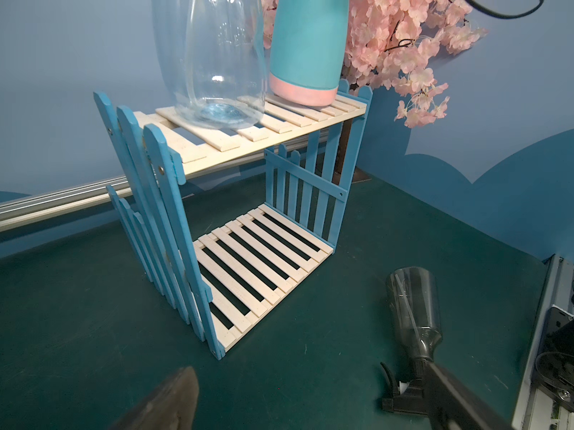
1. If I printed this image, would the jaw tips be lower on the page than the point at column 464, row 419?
no
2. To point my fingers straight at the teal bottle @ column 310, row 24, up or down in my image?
up
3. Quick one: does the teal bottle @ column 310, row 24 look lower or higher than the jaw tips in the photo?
higher
